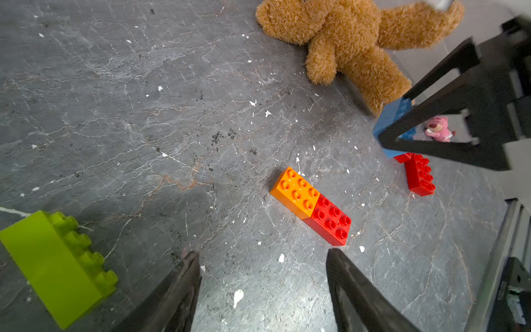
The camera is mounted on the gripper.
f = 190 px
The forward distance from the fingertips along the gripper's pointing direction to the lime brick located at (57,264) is 1.0 cm.
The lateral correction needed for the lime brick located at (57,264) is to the left.
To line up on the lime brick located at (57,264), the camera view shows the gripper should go down.
